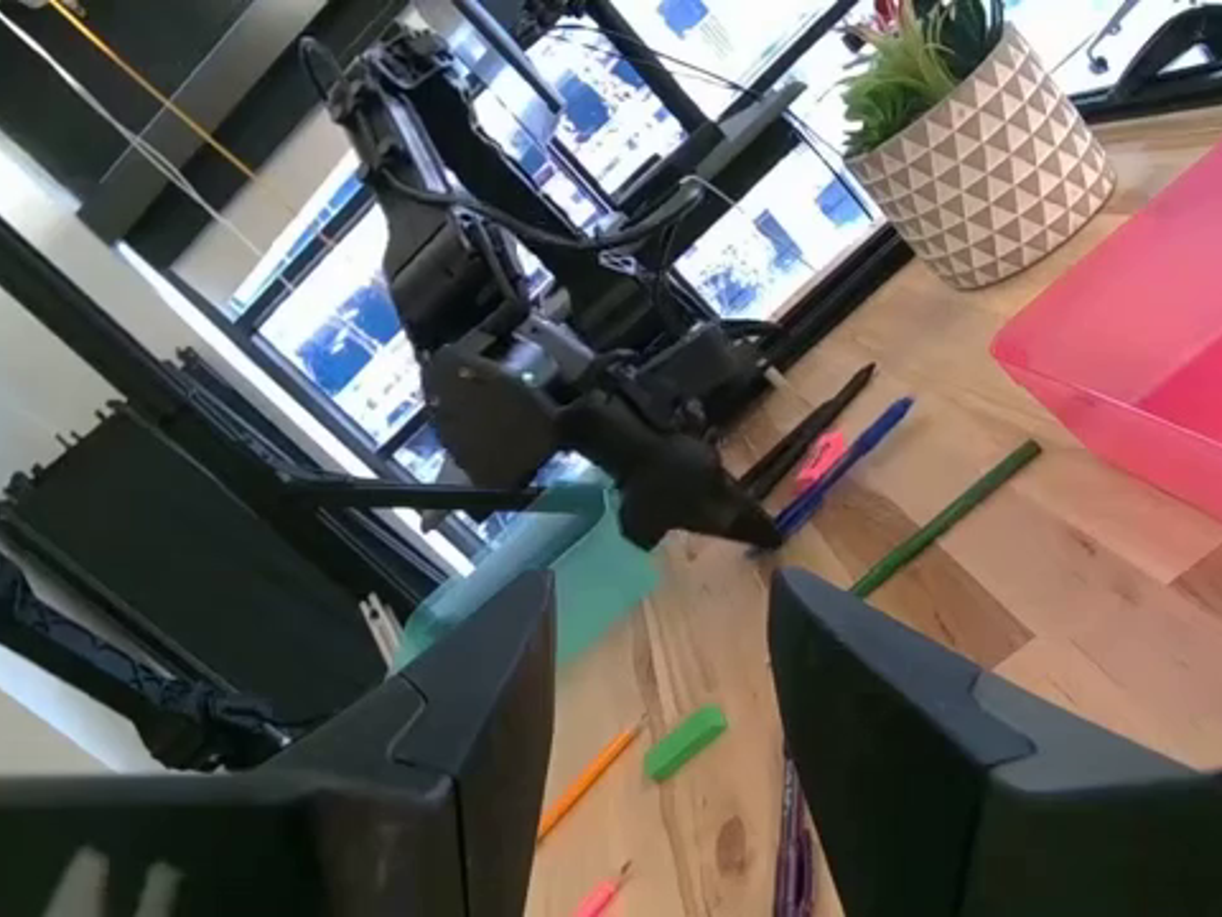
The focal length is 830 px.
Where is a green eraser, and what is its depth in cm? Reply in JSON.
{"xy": [698, 729], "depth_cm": 43.3}
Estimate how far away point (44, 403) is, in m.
3.078
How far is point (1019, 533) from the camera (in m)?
0.370
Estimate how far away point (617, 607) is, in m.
0.624
